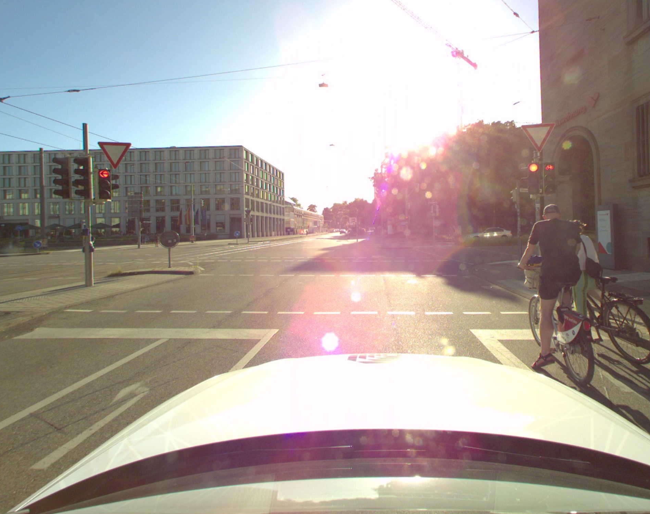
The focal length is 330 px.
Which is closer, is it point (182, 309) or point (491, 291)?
point (182, 309)

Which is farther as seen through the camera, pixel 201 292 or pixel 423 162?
pixel 423 162

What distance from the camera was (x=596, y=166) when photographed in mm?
9580

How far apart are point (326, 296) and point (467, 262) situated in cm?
915

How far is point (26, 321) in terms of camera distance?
6.61 metres

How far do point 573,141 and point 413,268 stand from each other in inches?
311

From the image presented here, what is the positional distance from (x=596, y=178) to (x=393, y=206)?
116 feet

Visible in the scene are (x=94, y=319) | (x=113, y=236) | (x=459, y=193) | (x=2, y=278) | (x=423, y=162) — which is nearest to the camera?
(x=94, y=319)

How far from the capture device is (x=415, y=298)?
24.3 feet

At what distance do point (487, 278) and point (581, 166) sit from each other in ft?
24.2

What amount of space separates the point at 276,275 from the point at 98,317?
5.54 meters

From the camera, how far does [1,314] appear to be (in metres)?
7.14

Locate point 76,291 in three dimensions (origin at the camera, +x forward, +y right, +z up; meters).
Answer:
(9.39, -6.13, -0.80)

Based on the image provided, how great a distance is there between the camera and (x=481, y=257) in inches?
645

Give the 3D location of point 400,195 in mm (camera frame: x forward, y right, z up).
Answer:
(44308, 10525, 8303)

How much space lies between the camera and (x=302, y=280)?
1077 centimetres

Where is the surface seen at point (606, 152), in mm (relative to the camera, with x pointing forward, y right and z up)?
(9149, 8895, 3227)

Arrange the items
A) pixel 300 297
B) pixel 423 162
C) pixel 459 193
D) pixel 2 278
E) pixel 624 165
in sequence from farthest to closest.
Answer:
1. pixel 423 162
2. pixel 459 193
3. pixel 2 278
4. pixel 624 165
5. pixel 300 297

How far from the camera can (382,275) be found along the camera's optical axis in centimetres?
1115

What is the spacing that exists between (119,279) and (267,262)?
6.00 metres

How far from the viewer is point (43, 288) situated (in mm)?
10442

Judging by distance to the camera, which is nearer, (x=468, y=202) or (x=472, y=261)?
(x=472, y=261)

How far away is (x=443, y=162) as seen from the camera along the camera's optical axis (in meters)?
40.5
